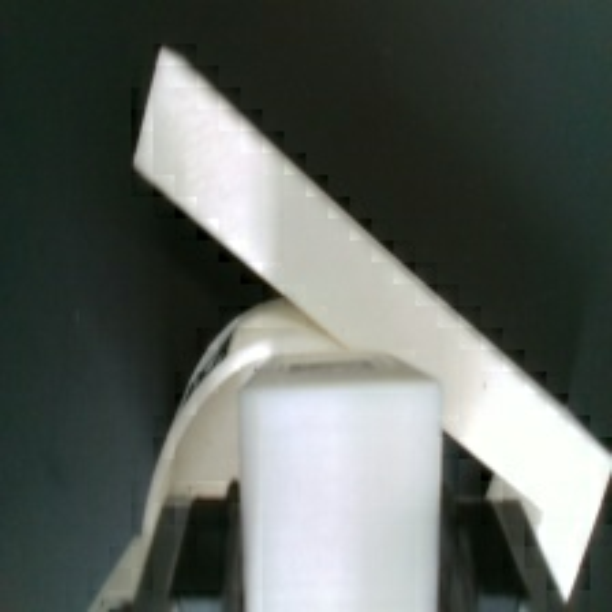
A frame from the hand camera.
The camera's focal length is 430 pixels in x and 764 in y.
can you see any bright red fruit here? no, there isn't any red fruit in view.
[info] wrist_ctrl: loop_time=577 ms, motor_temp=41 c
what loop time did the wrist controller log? the logged loop time was 577 ms.
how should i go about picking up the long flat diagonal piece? grip it across its narrow sides near the middle so it stays balanced, and lift slowly so it doesn't knock the curved piece.
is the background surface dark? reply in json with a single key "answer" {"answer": "yes"}
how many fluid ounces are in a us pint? 16 us fluid ounces
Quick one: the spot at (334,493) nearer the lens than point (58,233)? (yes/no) yes
